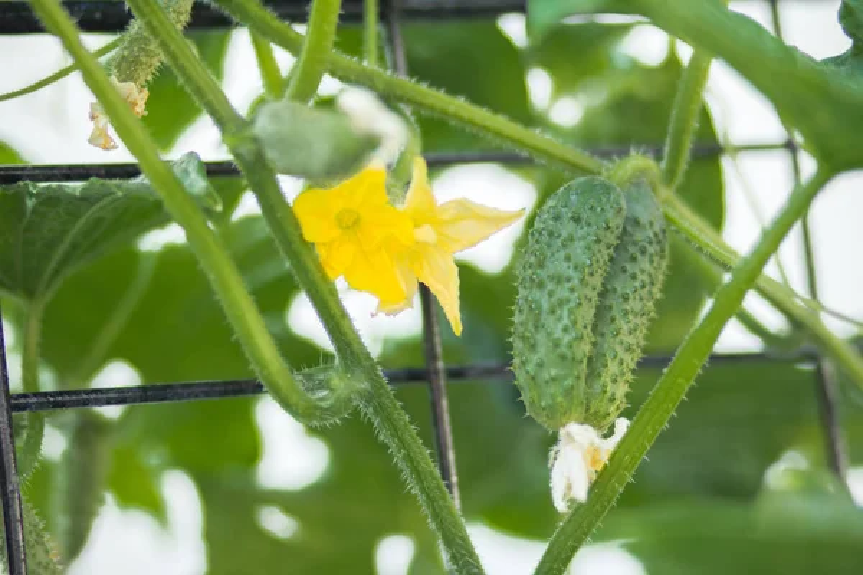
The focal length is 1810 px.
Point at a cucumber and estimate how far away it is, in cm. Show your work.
Location: (587, 301)
Opposite edges: (555, 430), (610, 183)
Size in the image = sqrt((610 - 555)^2 + (430 - 183)^2) = 253 px
True size ≈ 7.5 cm
Distance from the camera = focal length * true size / size in the image = 1810 * 7.5 / 253 = 53.7 cm
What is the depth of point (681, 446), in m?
0.78
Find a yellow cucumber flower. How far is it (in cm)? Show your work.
Location: (440, 243)
Opposite edges: (409, 306), (453, 200)
Size in the image = sqrt((453 - 409)^2 + (306 - 200)^2) = 115 px
True size ≈ 3.6 cm
Distance from the camera = focal length * true size / size in the image = 1810 * 3.6 / 115 = 56.7 cm
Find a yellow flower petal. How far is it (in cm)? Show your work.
Location: (440, 281)
Opposite edges: (425, 245), (460, 334)
Size in the image = sqrt((460 - 425)^2 + (334 - 245)^2) = 96 px
True size ≈ 3.0 cm
Distance from the camera = focal length * true size / size in the image = 1810 * 3.0 / 96 = 56.6 cm
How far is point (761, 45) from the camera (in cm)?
47.7
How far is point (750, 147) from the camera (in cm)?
74.3
